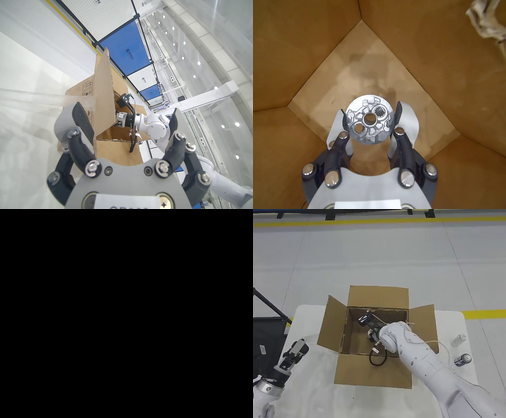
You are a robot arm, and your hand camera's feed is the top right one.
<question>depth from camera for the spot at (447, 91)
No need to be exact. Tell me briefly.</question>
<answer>Relative to the camera, the spot at (447, 91) sits at a depth of 13 centimetres.</answer>
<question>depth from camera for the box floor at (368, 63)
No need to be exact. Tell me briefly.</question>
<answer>Relative to the camera, the box floor at (368, 63) sits at a depth of 18 centimetres.</answer>
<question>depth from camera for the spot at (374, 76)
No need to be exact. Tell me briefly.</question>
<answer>Relative to the camera, the spot at (374, 76) sits at a depth of 18 centimetres.</answer>
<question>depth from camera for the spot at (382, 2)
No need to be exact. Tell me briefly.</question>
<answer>Relative to the camera, the spot at (382, 2) sits at a depth of 10 centimetres.</answer>
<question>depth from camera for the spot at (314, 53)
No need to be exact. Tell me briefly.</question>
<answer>Relative to the camera, the spot at (314, 53) sits at a depth of 14 centimetres.</answer>
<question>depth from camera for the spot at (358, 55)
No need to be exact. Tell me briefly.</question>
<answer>Relative to the camera, the spot at (358, 55) sits at a depth of 18 centimetres.</answer>
